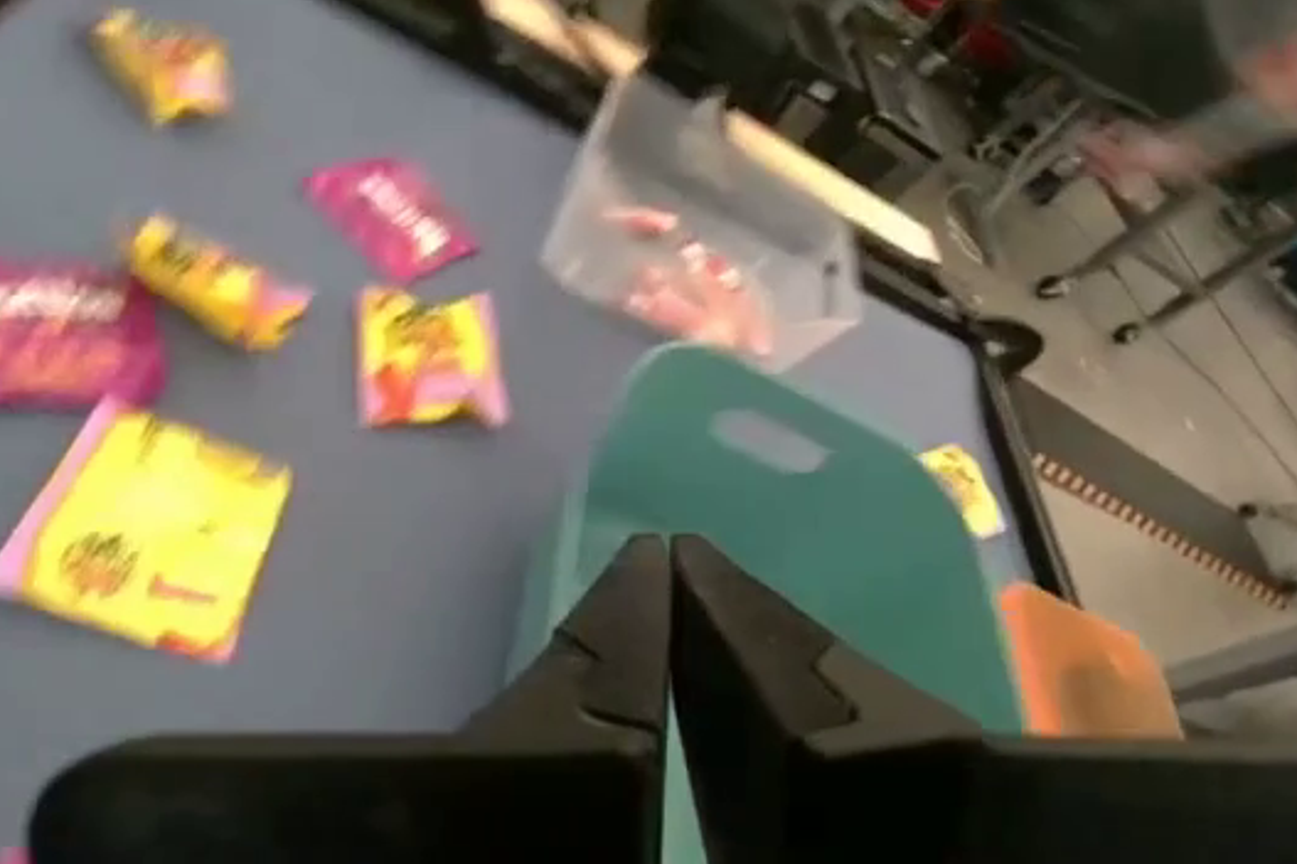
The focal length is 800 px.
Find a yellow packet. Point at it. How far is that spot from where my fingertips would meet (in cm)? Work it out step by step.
Where the fingertips would meet: at (672, 563), depth ≈ 10.9 cm
Yellow packet: at (136, 545), depth ≈ 28.2 cm
Ahead = object depth − fingertip depth = 28.2 − 10.9 = 17.3 cm
Right of the fingertips ≈ -17.3 cm
Down from the fingertips ≈ 2.3 cm
Straight-line distance = √(ahead² + right² + down²) = √(17.3² + (-17.3)² + 2.3²) = 24.6 cm
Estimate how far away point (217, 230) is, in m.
0.384
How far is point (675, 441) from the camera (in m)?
0.362
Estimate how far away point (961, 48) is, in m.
3.988
